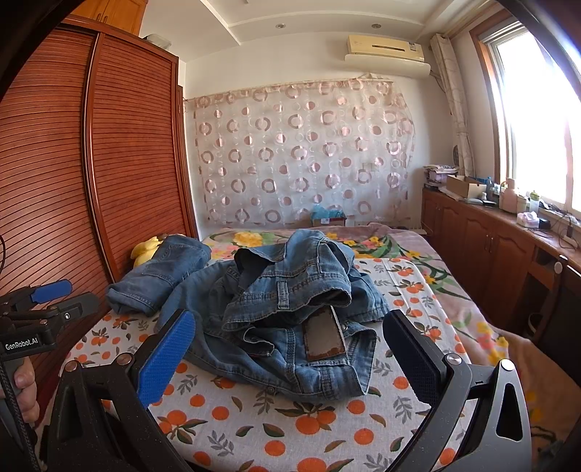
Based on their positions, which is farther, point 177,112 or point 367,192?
point 367,192

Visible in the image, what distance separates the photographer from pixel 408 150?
1803mm

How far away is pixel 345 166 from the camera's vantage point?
2011mm

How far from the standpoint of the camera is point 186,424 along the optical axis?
0.148m

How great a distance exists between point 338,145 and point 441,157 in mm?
1056

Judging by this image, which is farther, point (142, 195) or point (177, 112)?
point (177, 112)

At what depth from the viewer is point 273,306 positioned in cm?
20.7

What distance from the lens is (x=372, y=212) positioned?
207.3 centimetres

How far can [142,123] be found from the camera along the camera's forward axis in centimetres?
93.0

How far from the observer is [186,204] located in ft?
4.859

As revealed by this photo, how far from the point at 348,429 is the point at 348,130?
223.7 cm

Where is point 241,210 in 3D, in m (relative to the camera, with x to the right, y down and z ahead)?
(-0.446, -0.438, 2.331)

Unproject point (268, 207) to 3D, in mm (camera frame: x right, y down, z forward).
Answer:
(-166, -459, 2271)

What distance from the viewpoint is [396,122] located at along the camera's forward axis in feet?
5.727

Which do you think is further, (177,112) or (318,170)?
(318,170)

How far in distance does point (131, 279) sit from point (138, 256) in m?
0.604

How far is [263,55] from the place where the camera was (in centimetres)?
170.7

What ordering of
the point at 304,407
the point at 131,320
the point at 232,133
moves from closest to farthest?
the point at 304,407
the point at 131,320
the point at 232,133

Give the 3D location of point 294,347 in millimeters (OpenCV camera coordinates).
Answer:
(10, 94, 218)

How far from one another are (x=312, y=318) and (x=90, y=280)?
34.25 inches

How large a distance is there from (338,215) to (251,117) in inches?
50.29

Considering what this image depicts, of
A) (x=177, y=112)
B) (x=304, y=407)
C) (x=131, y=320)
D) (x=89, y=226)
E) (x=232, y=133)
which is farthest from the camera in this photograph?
(x=232, y=133)

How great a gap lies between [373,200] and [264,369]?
2127 mm
